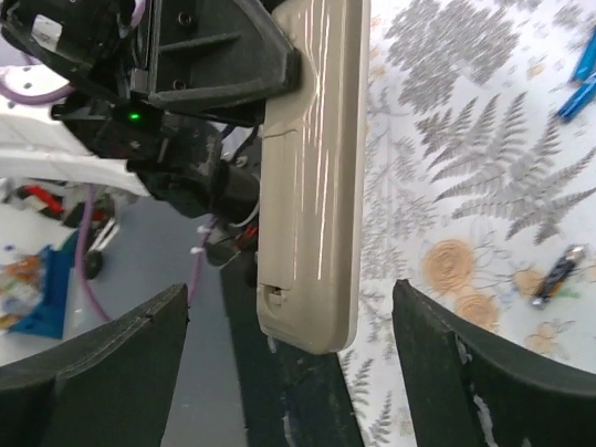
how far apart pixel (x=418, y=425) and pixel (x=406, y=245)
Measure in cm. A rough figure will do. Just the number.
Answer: 24
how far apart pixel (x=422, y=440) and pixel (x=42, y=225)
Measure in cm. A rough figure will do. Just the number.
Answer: 269
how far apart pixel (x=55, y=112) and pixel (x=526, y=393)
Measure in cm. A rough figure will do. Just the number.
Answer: 36
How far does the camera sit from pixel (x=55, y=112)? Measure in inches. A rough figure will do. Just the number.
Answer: 13
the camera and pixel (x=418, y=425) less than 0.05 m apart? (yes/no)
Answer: No
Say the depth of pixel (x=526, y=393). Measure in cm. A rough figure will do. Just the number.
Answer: 6
